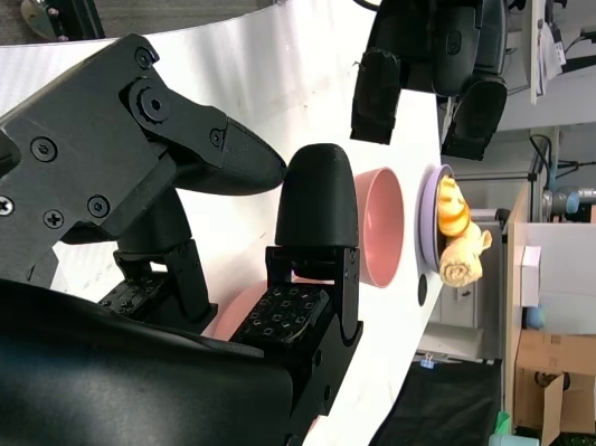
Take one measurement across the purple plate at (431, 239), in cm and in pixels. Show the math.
Real span ≈ 15.5 cm
Edge pixels: (427, 262), (437, 167)
Span in pixels = √((437 − 427)² + (262 − 167)²) = 96 px
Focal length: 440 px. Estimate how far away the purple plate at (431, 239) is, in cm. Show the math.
Depth = focal length × real span / span in pixels = 440 × 15.5 / 96 = 71.0 cm
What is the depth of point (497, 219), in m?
1.562
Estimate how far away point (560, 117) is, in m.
2.121
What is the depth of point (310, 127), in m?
0.421
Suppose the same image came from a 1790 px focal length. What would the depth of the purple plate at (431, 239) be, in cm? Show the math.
Depth = focal length × real span / span in pixels = 1790 × 15.5 / 96 = 289.0 cm
